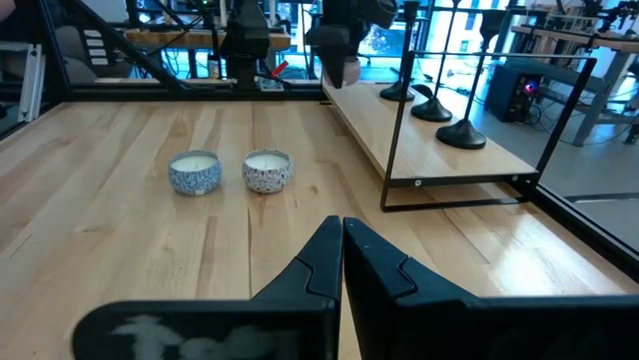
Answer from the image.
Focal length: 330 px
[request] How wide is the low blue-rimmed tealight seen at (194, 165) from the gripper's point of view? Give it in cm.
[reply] around 5.8 cm
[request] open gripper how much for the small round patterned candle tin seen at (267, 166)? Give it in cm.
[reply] around 6.1 cm
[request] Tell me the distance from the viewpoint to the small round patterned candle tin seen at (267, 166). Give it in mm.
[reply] around 407 mm
